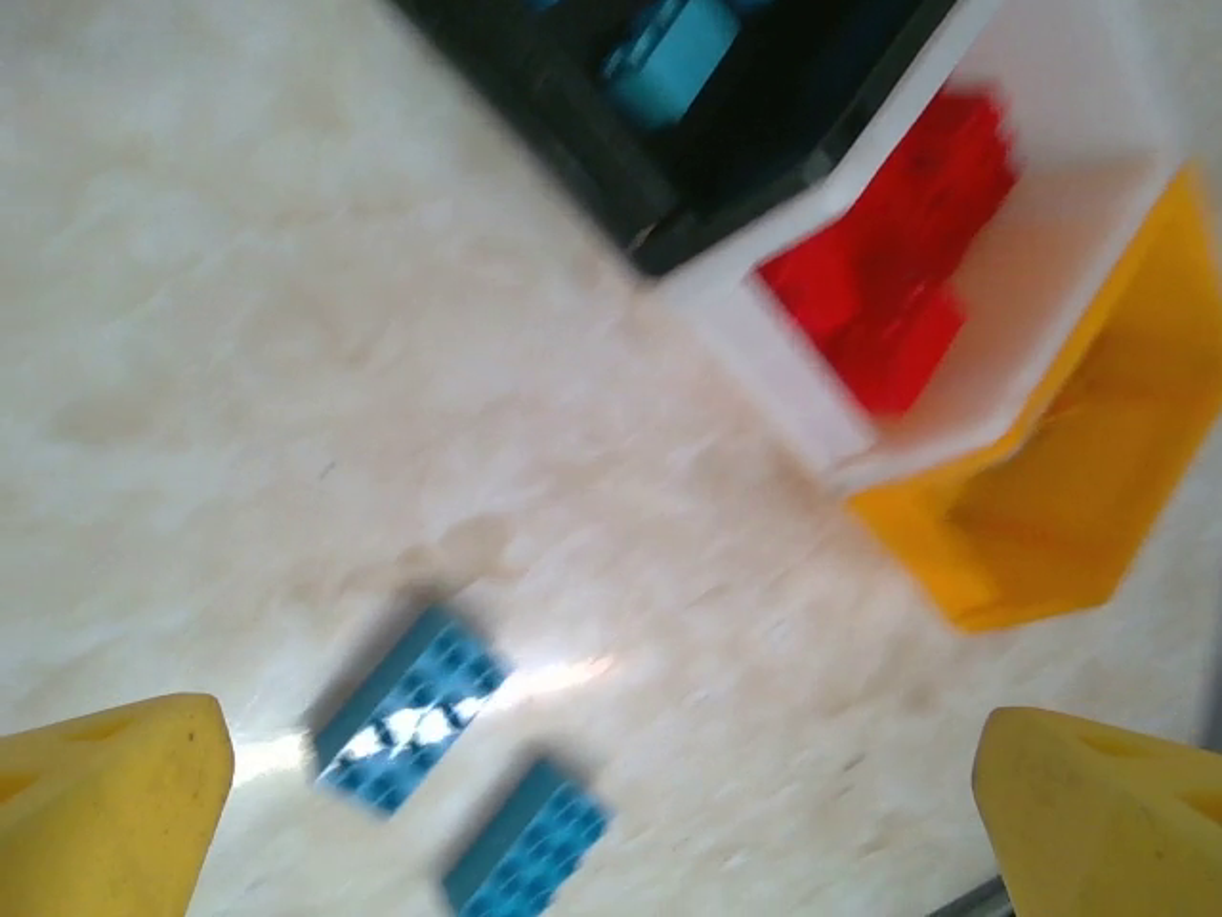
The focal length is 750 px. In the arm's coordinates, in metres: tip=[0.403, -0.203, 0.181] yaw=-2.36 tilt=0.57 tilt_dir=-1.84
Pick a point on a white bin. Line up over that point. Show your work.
White bin: pixel (764, 373)
Spot straight below the gripper: (347, 488)
Offset right in the picture ≈ 0.136 m
Offset up in the picture ≈ 0.035 m
Picture right, in the arm's axes = (cos(yaw), sin(yaw)) = (cos(-2.36), sin(-2.36)) = (-0.710, -0.704)
Picture up, in the arm's axes = (-sin(yaw), cos(yaw)) = (0.704, -0.710)
Move = offset right × picture right + offset up × picture up = 0.136 × (-0.710, -0.704) + 0.035 × (0.704, -0.710) = (-0.072, -0.121) m
Goal = tip + move = (0.403, -0.203) + (-0.072, -0.121) = (0.331, -0.324) m
Distance to move = √((-0.072)² + (-0.121)²) = 0.141 m
Lined up to begin with (within 0.02 m)? 0.141 ≥ 0.02, so no
